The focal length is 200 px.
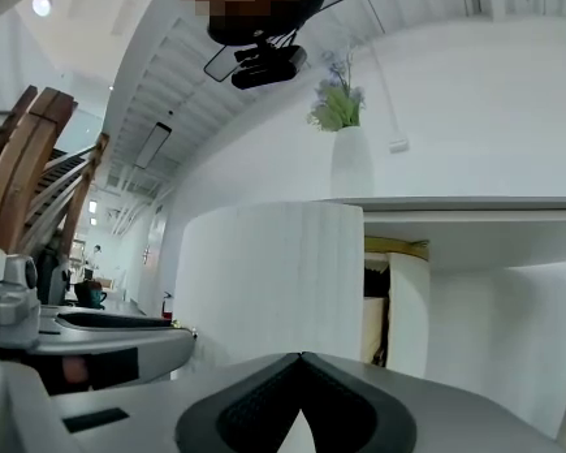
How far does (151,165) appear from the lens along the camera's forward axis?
304.4cm

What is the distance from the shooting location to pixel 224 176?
6.176ft

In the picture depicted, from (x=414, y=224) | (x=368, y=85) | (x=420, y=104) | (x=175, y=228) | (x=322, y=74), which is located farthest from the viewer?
(x=175, y=228)

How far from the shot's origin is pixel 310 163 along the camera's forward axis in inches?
46.55

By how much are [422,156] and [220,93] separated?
2.126 metres

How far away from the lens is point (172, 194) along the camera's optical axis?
296.7 centimetres

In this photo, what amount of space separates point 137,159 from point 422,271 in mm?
3515

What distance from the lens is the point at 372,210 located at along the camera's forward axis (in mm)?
251

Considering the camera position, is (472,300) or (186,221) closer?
(472,300)

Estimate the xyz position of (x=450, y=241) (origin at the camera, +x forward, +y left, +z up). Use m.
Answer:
(0.275, -0.294, -0.017)

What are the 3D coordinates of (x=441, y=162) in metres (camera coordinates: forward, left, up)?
(0.684, -0.668, 0.301)

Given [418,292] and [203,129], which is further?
[203,129]

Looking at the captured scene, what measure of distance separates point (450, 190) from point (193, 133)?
296.6 cm

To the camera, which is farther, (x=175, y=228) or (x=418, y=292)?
(x=175, y=228)

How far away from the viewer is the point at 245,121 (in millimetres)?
2013

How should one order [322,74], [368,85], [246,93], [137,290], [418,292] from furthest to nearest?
[137,290], [246,93], [322,74], [368,85], [418,292]

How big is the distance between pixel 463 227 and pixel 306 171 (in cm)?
103.1

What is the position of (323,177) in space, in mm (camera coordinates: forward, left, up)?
(1080, -221, 276)

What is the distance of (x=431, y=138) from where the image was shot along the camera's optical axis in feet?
2.432

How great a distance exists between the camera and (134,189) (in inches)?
145.11

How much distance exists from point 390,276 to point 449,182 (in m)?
0.658

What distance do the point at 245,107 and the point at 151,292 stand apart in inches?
108.37

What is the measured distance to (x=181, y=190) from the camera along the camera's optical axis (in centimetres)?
269.5
